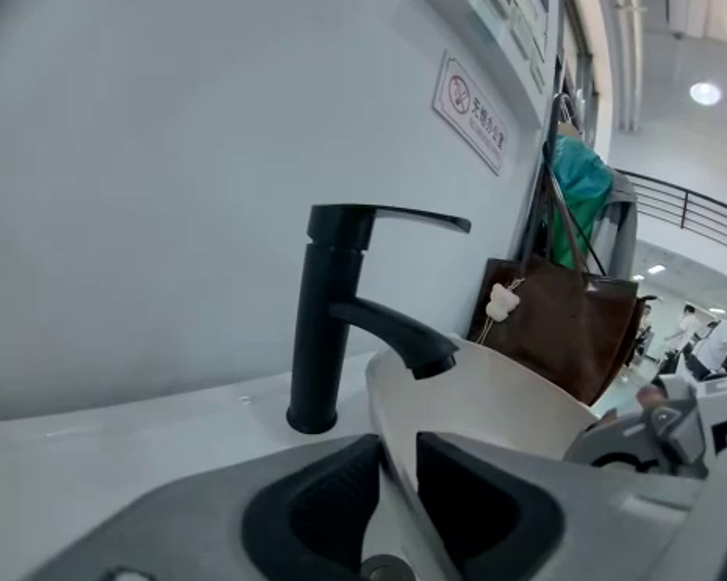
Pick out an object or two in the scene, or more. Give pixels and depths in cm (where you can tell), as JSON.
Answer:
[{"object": "black faucet", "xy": [340, 317], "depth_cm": 14.7}, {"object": "brown bag", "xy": [563, 325], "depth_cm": 36.3}, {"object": "drain", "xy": [388, 580]}]

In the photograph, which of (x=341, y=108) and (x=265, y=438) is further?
(x=341, y=108)

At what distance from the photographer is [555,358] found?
1.180 ft

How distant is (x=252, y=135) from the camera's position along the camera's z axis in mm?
187

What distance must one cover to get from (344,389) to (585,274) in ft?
1.66

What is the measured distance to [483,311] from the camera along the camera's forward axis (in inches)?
19.93

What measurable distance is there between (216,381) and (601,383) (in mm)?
608

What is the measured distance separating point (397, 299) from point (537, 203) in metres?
0.46

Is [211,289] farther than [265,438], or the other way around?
[211,289]

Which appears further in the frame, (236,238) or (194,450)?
(236,238)

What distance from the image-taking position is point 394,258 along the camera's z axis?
335 millimetres

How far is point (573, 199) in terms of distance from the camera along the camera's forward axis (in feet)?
1.69

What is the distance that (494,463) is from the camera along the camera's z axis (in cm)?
5.7

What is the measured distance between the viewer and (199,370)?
0.677ft

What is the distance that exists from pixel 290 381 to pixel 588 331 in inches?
19.88

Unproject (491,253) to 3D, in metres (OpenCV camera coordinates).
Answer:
(0.303, -0.095, 0.517)

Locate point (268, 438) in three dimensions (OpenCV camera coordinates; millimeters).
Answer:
(-81, 116, 166)

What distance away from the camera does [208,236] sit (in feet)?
0.62
